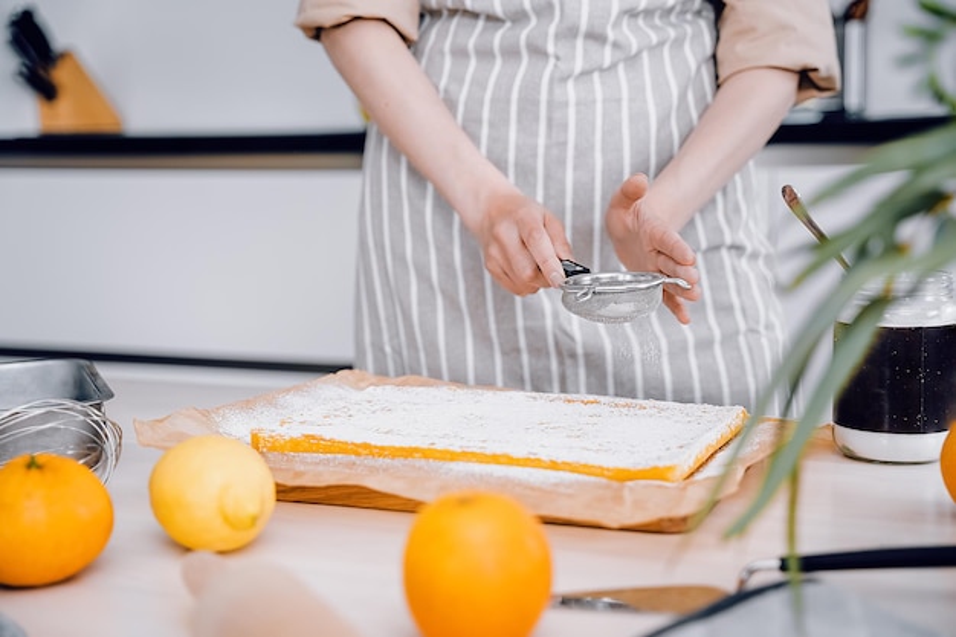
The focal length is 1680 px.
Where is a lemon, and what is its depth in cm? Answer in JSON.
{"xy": [213, 494], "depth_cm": 106.7}
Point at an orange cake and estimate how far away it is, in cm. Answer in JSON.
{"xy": [500, 431], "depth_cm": 127.6}
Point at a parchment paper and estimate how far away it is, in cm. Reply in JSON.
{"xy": [469, 475], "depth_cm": 119.6}
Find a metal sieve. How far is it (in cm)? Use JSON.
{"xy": [613, 292], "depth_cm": 133.3}
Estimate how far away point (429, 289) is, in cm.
169.7
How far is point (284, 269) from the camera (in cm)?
293.0
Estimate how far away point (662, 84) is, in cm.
166.8
